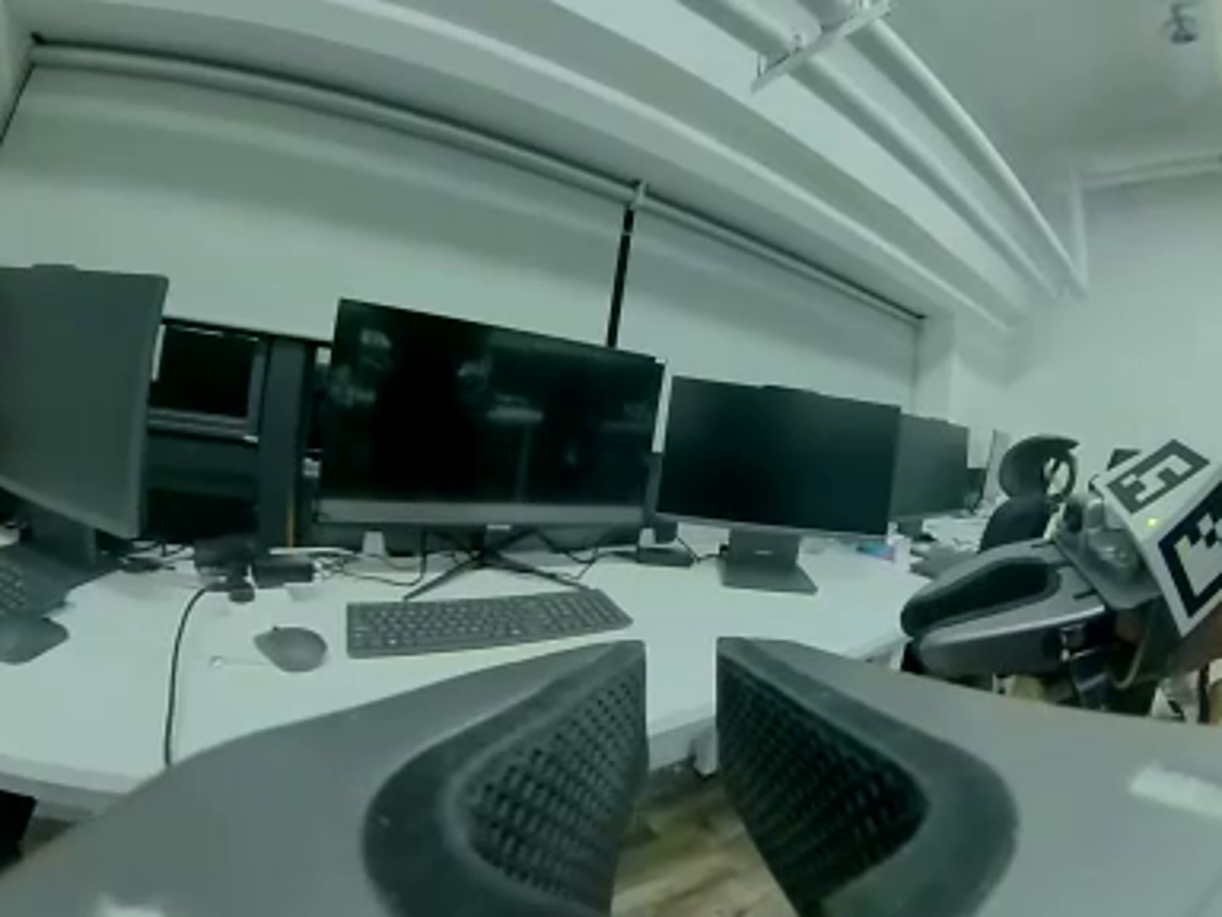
[INFO] the wide dark monitor seen at (450, 421) span across: 357 millimeters
[INFO] proximity winner the wide dark monitor seen at (450, 421) vs the black keyboard seen at (408, 625): the black keyboard
[INFO] the black mouse seen at (294, 647) z distance from camera: 457 millimeters
[INFO] line length the wide dark monitor seen at (450, 421) to the black keyboard seen at (408, 625): 335 millimeters
